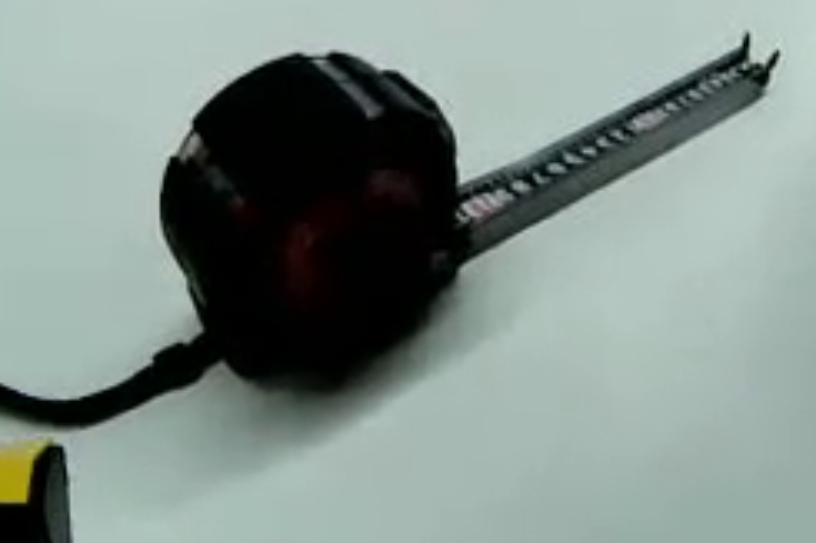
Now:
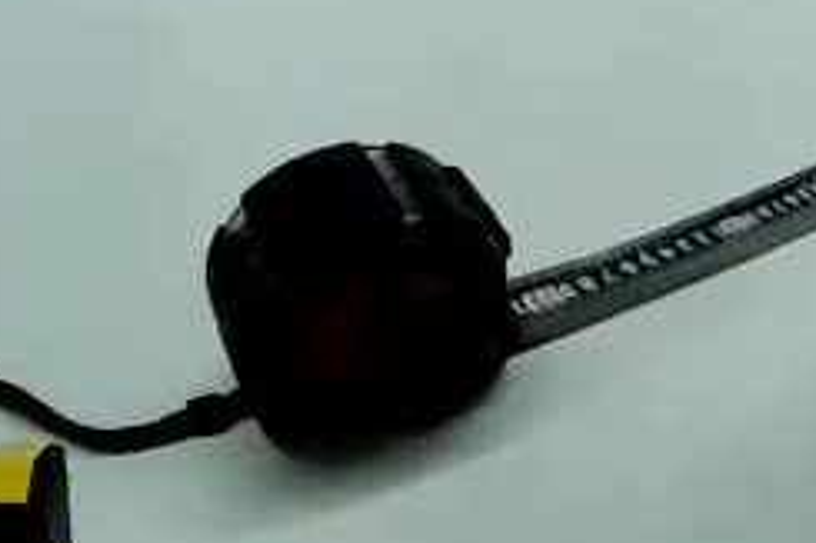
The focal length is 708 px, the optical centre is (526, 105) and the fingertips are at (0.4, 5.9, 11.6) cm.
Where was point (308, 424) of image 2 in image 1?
[280, 354]
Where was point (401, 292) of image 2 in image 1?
[363, 194]
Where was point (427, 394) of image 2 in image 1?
[391, 307]
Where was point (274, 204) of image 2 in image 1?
[231, 121]
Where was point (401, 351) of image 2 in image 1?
[366, 260]
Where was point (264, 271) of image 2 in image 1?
[229, 191]
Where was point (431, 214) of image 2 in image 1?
[389, 108]
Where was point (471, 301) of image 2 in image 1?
[426, 200]
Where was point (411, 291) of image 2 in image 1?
[372, 192]
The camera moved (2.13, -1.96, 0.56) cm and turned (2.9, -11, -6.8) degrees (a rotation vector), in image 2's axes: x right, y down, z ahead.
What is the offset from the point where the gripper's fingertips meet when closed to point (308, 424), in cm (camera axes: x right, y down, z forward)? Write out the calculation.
Same point in image 1: (280, 354)
Lens distortion: significant, but it mostly cancels in the depth
Corrected for the turn = (280, 354) rotated by (-2.9, 11, 6.8) degrees = (393, 359)
Parallax in x = 393 - 308 = 85 px
Pixels from centre = 393 - 526 = -133 px
Depth = (focal length · move right - pixels from centre · move ahead) / parallax = (708 · 2.13 - (-133) · 0.56) / 85 = (1508.04 - (-74.48)) / 85 = 1582.52 / 85 = 18.6 cm
Right of the camera ≈ -6.4 cm
Down from the camera ≈ 9.4 cm
From the fingertips = (right, down, depth) - fingertips = (-6.4, 9.4, 18.6) - (0.4, 5.9, 11.6) = (-6.8, 3.5, 7.0) cm
Would the fingertips close on that exact spot? no
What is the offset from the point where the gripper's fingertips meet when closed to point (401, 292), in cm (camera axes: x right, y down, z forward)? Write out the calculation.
Same point in image 1: (363, 194)
Lens distortion: small
Corrected for the turn = (363, 194) rotated by (-2.9, 11, 6.8) degrees = (490, 216)
Parallax in x = 490 - 401 = 89 px
Pixels from centre = 490 - 526 = -36 px
Depth = (focal length · move right - pixels from centre · move ahead) / parallax = (708 · 2.13 - (-36) · 0.56) / 89 = (1508.04 - (-20.16)) / 89 = 1528.2 / 89 = 17.2 cm
Right of the camera ≈ -3.2 cm
Down from the camera ≈ 4.7 cm
From the fingertips = (right, down, depth) - fingertips = (-3.2, 4.7, 17.2) - (0.4, 5.9, 11.6) = (-3.6, -1.2, 5.6) cm
Would the fingertips close on that exact spot? no
